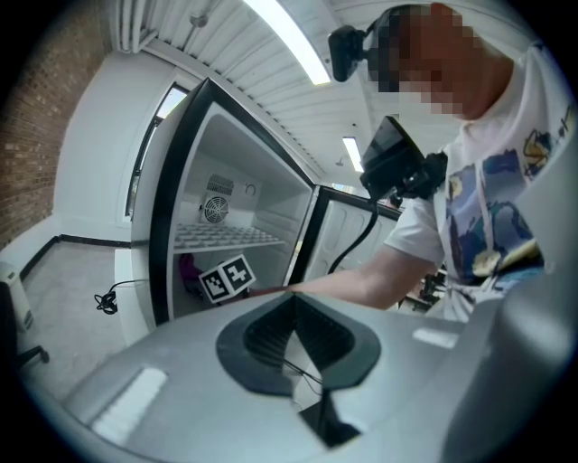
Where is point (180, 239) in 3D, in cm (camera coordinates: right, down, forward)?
(-18.9, 2.2, 19.3)

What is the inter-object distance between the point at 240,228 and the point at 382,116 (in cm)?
224.3

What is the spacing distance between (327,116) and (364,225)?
7.402 feet

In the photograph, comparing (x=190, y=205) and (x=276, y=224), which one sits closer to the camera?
(x=190, y=205)

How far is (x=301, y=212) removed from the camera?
0.429 meters

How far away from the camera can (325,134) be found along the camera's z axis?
2.264 metres

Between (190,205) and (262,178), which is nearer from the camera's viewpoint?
(190,205)

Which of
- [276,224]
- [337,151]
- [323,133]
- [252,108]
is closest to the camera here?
[276,224]

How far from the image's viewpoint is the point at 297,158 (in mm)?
3276

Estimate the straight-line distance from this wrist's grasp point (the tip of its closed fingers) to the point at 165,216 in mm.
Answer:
152

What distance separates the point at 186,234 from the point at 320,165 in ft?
13.576

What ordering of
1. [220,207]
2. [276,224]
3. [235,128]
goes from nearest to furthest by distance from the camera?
[235,128]
[220,207]
[276,224]

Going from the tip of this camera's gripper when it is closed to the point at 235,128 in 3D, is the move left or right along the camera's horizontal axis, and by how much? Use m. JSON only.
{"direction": "left", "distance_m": 0.081}

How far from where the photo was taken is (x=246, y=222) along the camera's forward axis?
48.3cm

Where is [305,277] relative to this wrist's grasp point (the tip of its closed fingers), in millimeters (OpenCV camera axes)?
(39, 109, 305)

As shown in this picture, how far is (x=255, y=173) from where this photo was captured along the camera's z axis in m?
0.368

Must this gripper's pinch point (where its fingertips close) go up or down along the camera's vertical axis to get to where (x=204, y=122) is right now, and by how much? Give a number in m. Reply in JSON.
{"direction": "up", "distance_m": 0.166}

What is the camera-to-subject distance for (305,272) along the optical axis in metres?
0.414

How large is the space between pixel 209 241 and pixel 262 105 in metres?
2.718

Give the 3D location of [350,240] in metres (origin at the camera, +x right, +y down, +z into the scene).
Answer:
(0.185, 0.045, 0.395)

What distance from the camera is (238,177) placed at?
39.8cm

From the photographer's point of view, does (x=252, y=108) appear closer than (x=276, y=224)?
No

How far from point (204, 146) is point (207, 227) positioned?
19.4 centimetres

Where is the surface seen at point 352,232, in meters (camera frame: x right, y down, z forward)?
(0.189, 0.020, 0.393)

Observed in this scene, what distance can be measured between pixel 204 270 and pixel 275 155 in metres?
0.403

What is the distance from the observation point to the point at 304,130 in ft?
7.740

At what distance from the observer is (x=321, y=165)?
3.792 metres
